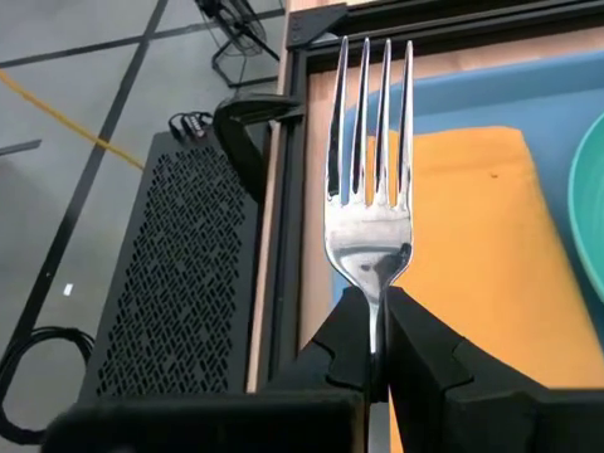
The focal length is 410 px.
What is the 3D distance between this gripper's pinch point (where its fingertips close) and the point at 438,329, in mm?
32

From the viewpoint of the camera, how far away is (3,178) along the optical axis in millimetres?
1787

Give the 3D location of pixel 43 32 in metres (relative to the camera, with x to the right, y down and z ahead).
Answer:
(-1.480, -1.117, 2.447)

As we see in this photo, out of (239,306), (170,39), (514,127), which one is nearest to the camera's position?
(514,127)

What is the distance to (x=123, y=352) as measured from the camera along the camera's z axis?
0.587m

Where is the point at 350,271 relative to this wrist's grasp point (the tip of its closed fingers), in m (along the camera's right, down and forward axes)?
(-0.005, -0.008, 0.001)

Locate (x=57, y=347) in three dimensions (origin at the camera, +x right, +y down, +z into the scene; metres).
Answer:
(-0.700, 0.350, 1.211)

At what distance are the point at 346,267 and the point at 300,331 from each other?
151 millimetres

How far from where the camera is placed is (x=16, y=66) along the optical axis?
7.511 feet

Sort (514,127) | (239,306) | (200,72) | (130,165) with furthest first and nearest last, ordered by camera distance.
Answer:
1. (200,72)
2. (130,165)
3. (239,306)
4. (514,127)

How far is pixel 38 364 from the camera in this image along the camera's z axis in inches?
47.11

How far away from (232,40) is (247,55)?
0.419ft

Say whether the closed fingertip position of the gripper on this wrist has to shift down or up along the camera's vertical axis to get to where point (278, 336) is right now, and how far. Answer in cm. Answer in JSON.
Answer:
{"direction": "down", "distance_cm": 4.5}

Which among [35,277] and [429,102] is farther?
[35,277]

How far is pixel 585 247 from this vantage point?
0.694ft

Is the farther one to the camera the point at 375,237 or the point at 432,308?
the point at 432,308

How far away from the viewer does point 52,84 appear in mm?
2101

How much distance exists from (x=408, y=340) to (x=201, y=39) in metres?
2.200

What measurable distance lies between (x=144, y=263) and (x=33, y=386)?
2.598ft

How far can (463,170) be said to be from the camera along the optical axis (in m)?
0.272

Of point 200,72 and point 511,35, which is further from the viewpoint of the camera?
point 200,72

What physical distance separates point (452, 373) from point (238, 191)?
2.149 ft

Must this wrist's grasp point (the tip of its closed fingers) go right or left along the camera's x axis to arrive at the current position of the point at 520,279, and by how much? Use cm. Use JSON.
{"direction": "right", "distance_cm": 10.5}

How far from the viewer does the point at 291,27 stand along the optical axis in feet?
1.310

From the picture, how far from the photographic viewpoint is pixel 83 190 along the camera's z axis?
162.1cm

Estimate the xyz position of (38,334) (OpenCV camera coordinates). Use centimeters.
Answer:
(-67.7, 27.8, 109.1)

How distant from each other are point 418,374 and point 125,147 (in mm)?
1813
